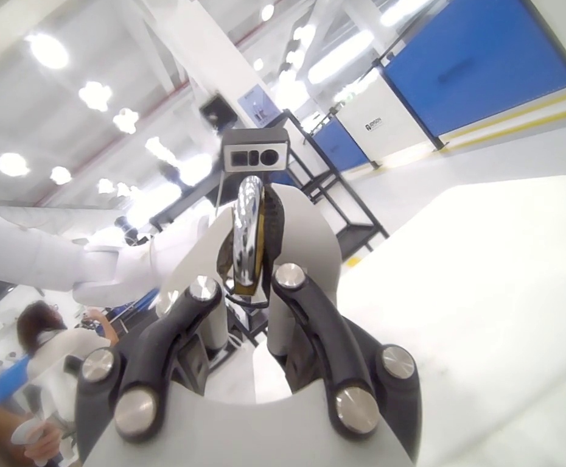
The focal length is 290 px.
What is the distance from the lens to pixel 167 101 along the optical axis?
15.367 ft

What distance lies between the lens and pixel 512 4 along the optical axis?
1646 mm

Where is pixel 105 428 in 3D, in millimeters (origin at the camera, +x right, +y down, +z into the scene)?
(-38, 42, 60)

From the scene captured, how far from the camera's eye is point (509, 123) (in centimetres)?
220.7

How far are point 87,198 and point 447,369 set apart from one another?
6.164 meters

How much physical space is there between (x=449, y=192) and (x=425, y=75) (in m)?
2.399

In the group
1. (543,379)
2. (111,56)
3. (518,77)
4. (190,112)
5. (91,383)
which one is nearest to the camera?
(91,383)

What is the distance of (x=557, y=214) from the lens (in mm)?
397

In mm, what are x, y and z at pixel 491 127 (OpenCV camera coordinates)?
(1667, -843, 2367)

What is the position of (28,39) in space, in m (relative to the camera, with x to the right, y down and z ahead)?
(-2.859, -2.171, 2.754)

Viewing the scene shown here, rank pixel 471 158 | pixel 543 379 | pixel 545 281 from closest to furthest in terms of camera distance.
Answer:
pixel 543 379 < pixel 545 281 < pixel 471 158

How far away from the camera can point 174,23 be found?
3.131 metres

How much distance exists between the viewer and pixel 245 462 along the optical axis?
5.5 cm

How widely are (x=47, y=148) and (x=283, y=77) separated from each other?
4.192 m

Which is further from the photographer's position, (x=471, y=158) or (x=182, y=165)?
(x=182, y=165)

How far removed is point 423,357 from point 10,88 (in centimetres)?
476.9

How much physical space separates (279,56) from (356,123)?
2.324 meters

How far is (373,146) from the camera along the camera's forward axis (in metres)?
3.871

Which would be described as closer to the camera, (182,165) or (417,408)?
(417,408)

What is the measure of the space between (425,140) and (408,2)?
2982 millimetres

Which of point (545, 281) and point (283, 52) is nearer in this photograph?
point (545, 281)

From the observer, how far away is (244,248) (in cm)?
10.2

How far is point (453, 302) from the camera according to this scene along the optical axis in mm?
404
